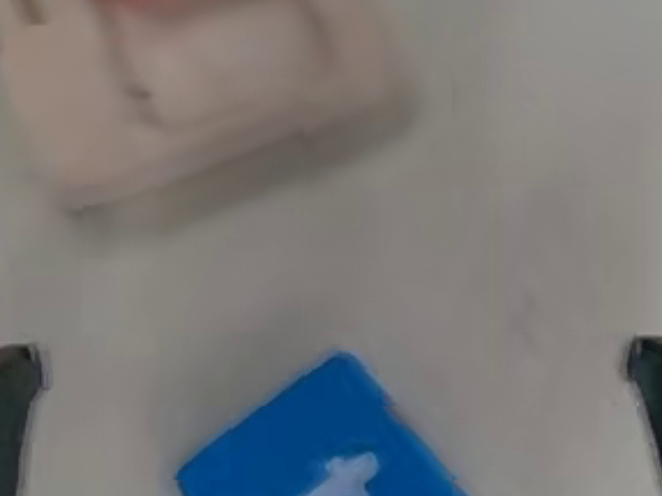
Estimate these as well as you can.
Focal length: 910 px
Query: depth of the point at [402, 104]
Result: 0.17 m.
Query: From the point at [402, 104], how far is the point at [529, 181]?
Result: 0.03 m.
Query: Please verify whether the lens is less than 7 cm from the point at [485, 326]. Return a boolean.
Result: False
